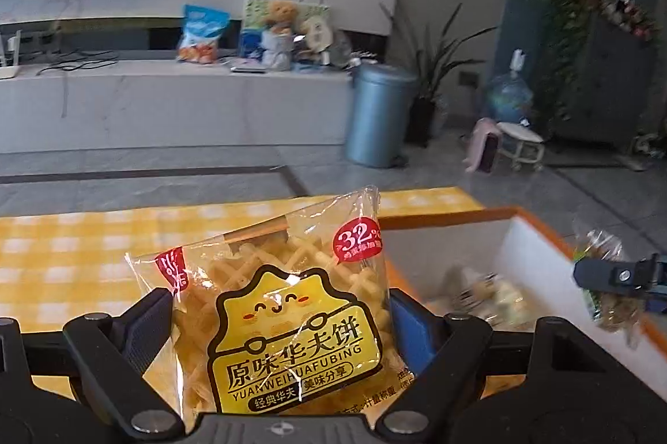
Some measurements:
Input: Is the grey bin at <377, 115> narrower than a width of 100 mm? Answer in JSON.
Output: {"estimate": false}
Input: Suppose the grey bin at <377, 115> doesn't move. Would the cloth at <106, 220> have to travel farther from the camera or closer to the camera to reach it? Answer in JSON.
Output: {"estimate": "farther"}
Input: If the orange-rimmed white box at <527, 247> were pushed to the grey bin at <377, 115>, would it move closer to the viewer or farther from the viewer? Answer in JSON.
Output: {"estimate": "farther"}
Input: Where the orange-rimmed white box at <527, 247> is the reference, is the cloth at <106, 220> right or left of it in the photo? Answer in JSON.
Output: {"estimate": "left"}
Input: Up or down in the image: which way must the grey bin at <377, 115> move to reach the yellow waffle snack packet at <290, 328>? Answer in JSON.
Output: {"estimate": "down"}
